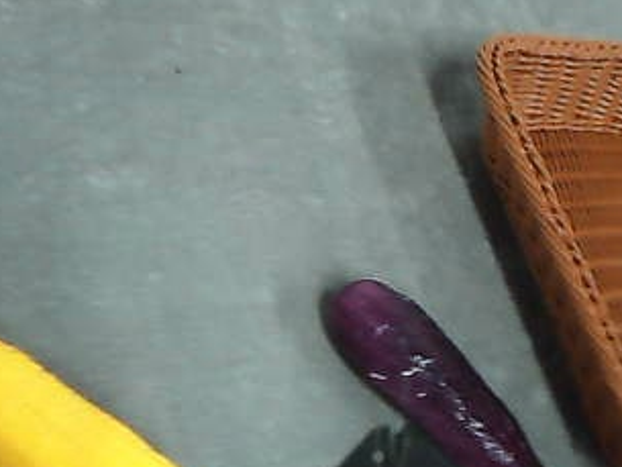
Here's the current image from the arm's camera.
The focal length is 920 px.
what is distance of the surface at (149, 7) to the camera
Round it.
53 centimeters or so.
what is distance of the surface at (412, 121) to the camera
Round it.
57 centimeters or so.
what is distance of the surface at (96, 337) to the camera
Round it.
41 centimeters or so.
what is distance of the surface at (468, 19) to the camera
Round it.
64 centimeters or so.
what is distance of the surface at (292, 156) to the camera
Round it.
51 centimeters or so.
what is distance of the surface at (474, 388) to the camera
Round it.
43 centimeters or so.
